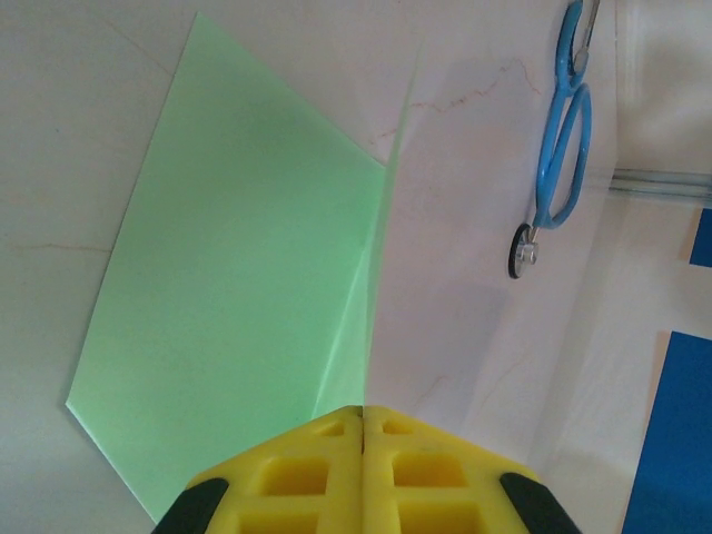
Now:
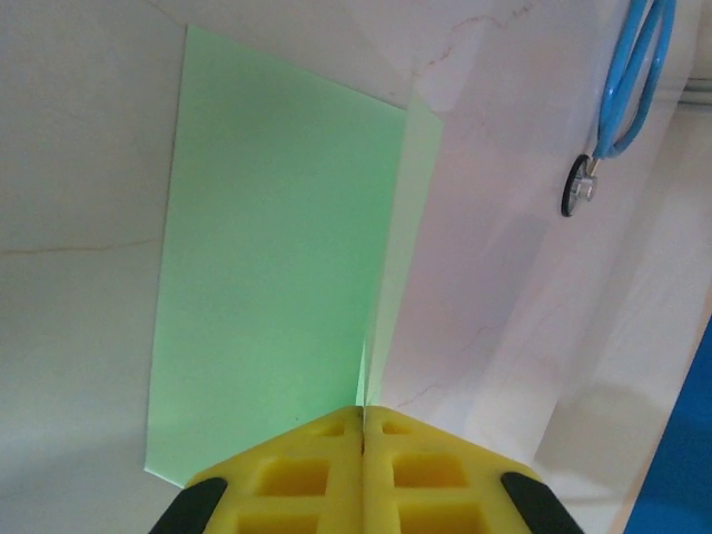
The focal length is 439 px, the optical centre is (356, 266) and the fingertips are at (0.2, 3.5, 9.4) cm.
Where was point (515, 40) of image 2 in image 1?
[454, 124]
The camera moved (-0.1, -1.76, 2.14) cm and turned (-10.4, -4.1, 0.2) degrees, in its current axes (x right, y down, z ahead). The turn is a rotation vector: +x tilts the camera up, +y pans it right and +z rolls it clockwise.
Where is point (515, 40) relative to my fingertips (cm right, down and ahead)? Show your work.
Same point in image 1: (454, 124)
Lens distortion: small, but the parallax is too slight for a reliable depth
Depth: about 18.1 cm
Right of the camera = (x - centre x) * depth / focal length = (515 - 356) * 18.1 / 439 = 6.6 cm
Down from the camera = (y - centre y) * depth / focal length = (40 - 266) * 18.1 / 439 = -9.3 cm
From the fingertips = (right, down, depth) - fingertips = (6.6, -9.3, 18.1) - (0.2, 3.5, 9.4) = (6.4, -12.8, 8.7) cm
Would closing now pinch that exact spot? no
